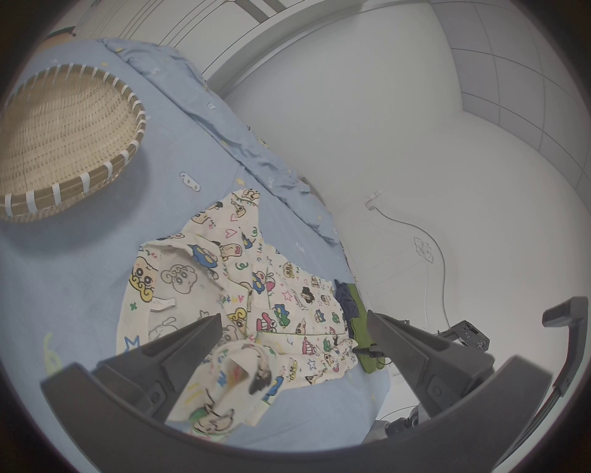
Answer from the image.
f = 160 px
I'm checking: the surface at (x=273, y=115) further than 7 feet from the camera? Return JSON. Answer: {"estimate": false}
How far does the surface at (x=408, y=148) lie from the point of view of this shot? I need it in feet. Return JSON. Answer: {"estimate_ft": 4.6}
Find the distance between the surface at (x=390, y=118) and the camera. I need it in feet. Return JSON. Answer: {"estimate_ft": 4.2}
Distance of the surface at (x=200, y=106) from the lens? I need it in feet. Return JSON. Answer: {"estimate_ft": 1.3}
